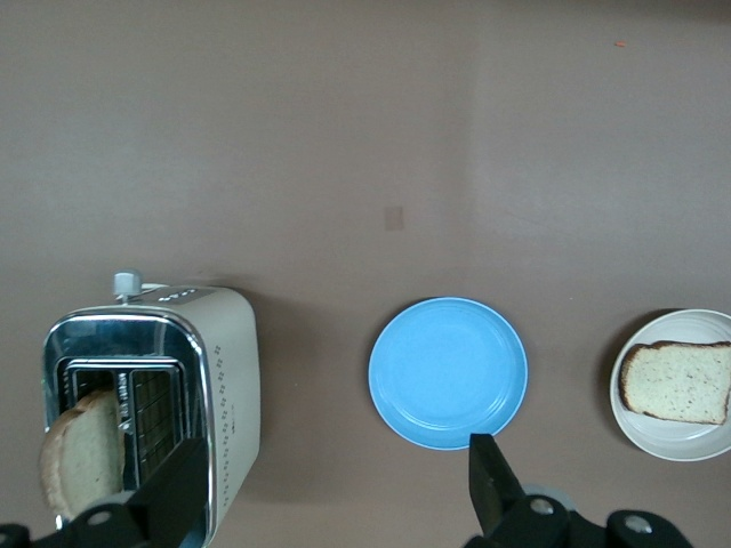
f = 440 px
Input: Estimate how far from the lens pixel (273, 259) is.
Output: Its depth is about 56 centimeters.
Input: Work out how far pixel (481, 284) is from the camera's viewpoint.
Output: About 56 centimeters from the camera.
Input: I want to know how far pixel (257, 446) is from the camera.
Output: That's 56 centimeters.
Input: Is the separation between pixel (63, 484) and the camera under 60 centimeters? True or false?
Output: True.
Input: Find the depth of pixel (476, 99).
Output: Depth: 54 centimeters.
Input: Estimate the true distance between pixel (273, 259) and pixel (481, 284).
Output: 27 centimeters
